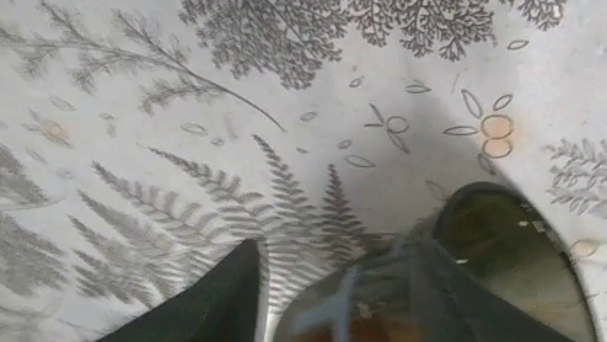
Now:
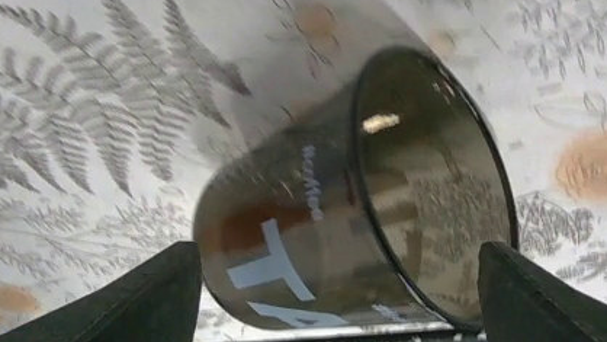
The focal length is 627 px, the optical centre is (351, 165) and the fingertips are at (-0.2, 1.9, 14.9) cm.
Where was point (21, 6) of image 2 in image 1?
[195, 161]
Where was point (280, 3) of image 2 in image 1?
[438, 194]
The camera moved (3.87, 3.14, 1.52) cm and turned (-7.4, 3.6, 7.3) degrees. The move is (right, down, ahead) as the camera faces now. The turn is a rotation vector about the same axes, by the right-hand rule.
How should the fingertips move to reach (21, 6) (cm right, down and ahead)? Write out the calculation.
In image 1: (195, 161)
Lens distortion: small
With the camera's turn undone = (195, 161) rotated by (7.4, -3.6, -7.3) degrees = (147, 102)
Shift in x = 147 − 21 = 126 px
Pixels from centre = 147 − 351 = -204 px
Depth = (focal length × move right − pixels from centre × move ahead) ÷ shift = (627 × 3.87 − (-204) × 1.52) ÷ 126 = (2426.49 − (-310.08)) ÷ 126 = 2736.57 ÷ 126 = 21.7 cm
Right of the camera ≈ -11.6 cm
Down from the camera ≈ -5.5 cm
From the fingertips = (right, down, depth) − fingertips = (-11.6, -5.5, 21.7) − (-0.2, 1.9, 14.9) = (-11.4, -7.4, 6.8) cm
Between the fingers? no
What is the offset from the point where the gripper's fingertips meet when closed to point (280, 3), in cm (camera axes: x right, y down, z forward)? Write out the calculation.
In image 1: (438, 194)
Lens distortion: small
With the camera's turn undone = (438, 194) rotated by (7.4, -3.6, -7.3) degrees = (396, 104)
Shift in x = 396 − 280 = 116 px
Pixels from centre = 396 − 351 = 45 px
Depth = (focal length × move right − pixels from centre × move ahead) ÷ shift = (627 × 3.87 − 45 × 1.52) ÷ 116 = (2426.49 − 68.4) ÷ 116 = 2358.09 ÷ 116 = 20.3 cm
Right of the camera = (x − centre x) × depth ÷ focal length = (280 − 351) × 20.3 ÷ 627 = -2.3 cm
Down from the camera = (y − centre y) × depth ÷ focal length = (3 − 165) × 20.3 ÷ 627 = -5.2 cm
From the fingertips = (right, down, depth) − fingertips = (-2.3, -5.2, 20.3) − (-0.2, 1.9, 14.9) = (-2.1, -7.1, 5.4) cm
Between the fingers? no
